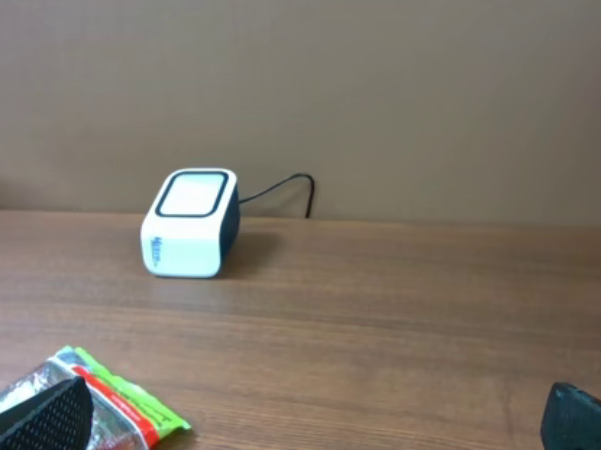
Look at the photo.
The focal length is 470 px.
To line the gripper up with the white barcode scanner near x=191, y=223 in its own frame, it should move 14 cm left and 13 cm down.
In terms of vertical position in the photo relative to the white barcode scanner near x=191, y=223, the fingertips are further down.
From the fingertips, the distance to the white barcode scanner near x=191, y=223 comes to 43 cm.
